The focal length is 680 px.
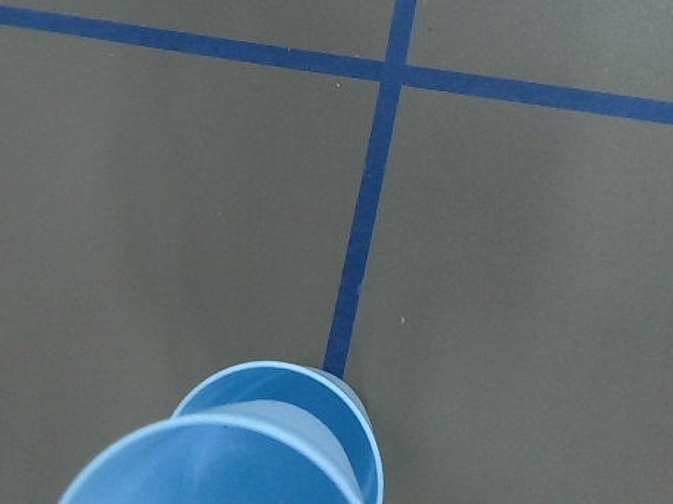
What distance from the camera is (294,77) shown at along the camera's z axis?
1.051ft

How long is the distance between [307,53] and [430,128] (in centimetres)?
6.9

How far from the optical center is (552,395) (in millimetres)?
298

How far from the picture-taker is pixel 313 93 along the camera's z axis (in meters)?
0.319

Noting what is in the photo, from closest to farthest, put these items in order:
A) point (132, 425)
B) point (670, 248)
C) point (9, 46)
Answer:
point (670, 248), point (132, 425), point (9, 46)

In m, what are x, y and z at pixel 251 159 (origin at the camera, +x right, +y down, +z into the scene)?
(-0.040, -0.044, 0.320)

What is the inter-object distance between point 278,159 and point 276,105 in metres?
0.027

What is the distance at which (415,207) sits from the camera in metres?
0.310

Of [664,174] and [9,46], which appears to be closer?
[664,174]

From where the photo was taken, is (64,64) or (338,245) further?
(64,64)

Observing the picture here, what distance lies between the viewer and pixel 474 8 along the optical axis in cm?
31.3

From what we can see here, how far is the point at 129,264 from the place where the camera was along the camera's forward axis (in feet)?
1.061

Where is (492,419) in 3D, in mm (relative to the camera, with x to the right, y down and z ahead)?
(67, 72, 300)

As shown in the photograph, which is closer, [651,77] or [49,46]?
[651,77]

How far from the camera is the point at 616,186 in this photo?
301 mm

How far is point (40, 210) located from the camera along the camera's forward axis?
1.086ft

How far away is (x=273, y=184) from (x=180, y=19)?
0.319ft

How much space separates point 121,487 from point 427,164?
0.187m

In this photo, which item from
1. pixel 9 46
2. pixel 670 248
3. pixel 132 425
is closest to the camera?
pixel 670 248

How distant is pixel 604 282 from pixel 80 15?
28.2cm

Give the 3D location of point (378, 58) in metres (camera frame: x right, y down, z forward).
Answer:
(0.020, -0.091, 0.317)

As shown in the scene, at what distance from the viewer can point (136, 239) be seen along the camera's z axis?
1.063ft

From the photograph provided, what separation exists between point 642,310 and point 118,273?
0.236m
